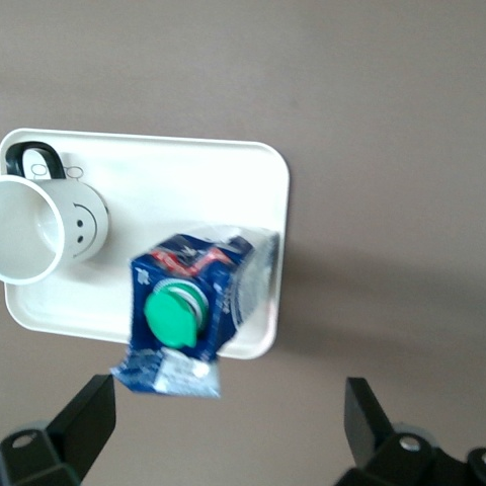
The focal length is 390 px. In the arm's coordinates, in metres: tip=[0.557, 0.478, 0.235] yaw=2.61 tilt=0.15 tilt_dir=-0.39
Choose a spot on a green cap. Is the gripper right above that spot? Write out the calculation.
Green cap: at (177, 306)
Spot straight below the gripper: (282, 272)
Error right in the image ≈ -0.041 m
Error up in the image ≈ 0.019 m, after correcting for the viewing angle (in raw pixels, the point is below the landing spot)
Image right, in the arm's axes = (cos(yaw), sin(yaw)) = (cos(2.61), sin(2.61)) = (-0.862, 0.507)
Image up, in the arm's axes = (-sin(yaw), cos(yaw)) = (-0.507, -0.862)
Move = error right · image right + error up · image up = -0.041 · (-0.862, 0.507) + 0.019 · (-0.507, -0.862) = (0.026, -0.037) m
Target = tip + move = (0.557, 0.478) + (0.026, -0.037) = (0.583, 0.441) m
Distance to move = √(0.026² + (-0.037)²) = 0.045 m
Lined up (within 0.02 m)? 0.045 ≥ 0.02, so no
